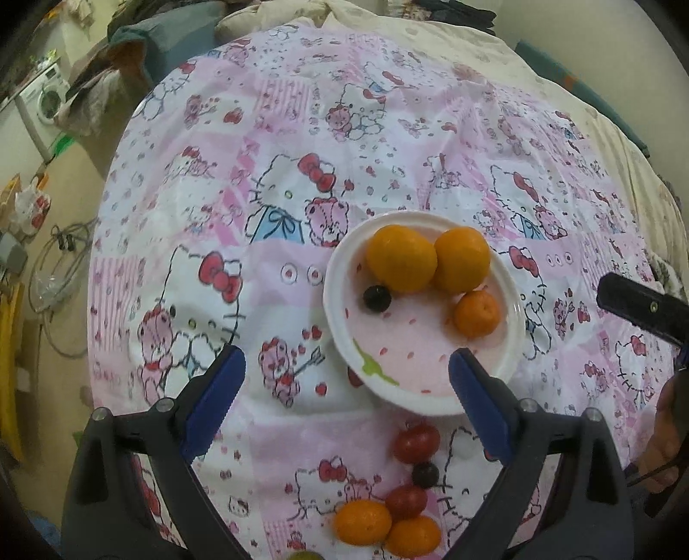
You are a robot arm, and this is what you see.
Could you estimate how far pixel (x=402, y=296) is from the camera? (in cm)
24.2
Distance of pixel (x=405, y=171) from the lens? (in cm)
29.2
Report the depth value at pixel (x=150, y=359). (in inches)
6.5
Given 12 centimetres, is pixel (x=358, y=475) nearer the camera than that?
No.
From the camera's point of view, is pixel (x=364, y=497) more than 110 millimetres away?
Yes.
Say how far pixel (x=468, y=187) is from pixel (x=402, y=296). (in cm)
19.2
